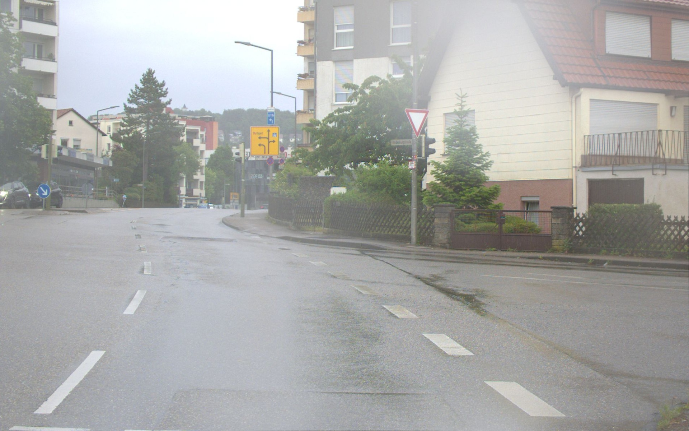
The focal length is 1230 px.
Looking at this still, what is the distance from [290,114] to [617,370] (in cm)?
5240

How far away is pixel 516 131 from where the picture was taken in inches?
1399

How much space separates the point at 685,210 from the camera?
99.5 ft

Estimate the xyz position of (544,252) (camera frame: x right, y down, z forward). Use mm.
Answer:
(4809, 982, 29243)

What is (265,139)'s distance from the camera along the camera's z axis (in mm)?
62720

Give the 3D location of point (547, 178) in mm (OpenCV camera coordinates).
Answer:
(5715, -899, 34182)

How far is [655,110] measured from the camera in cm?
3386

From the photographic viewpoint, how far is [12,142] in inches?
2915

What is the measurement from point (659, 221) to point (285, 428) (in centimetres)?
2113

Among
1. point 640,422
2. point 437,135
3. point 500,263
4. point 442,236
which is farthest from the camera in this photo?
point 437,135

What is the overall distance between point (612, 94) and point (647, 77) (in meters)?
1.45

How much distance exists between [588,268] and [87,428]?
17884 mm

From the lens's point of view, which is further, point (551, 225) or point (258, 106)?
point (258, 106)

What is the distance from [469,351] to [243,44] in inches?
2045

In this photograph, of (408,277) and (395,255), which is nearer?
(408,277)

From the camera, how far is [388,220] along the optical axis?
110ft

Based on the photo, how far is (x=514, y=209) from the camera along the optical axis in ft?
106

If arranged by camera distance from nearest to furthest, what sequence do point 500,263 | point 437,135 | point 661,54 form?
point 500,263 < point 661,54 < point 437,135

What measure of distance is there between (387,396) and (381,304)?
6.81 metres

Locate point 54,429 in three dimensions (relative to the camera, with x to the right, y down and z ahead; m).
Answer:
(-1.81, 1.36, 7.71)

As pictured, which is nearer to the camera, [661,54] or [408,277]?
[408,277]

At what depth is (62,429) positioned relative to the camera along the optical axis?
7709mm

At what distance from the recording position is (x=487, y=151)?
3274cm
